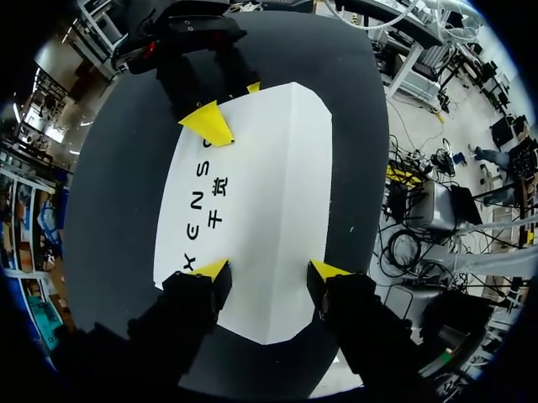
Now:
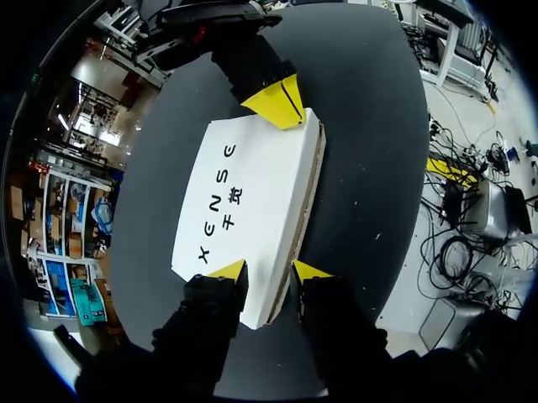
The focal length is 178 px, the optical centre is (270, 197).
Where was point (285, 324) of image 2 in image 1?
hidden
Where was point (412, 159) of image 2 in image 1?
[377, 163]
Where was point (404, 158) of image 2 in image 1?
[370, 162]
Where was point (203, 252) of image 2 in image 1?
[189, 260]
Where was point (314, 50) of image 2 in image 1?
[290, 56]
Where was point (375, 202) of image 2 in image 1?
[347, 200]
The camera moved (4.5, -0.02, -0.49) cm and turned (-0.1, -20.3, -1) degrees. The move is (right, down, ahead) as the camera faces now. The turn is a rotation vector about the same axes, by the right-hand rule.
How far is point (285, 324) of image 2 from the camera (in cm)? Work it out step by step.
Match in image 1: hidden, so can't triangulate
Estimated depth ≈ 15.7 cm
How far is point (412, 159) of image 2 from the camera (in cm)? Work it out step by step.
Match in image 1: (377, 163)
Lens distortion: too large to triangulate
Estimated depth ≈ 13.7 cm
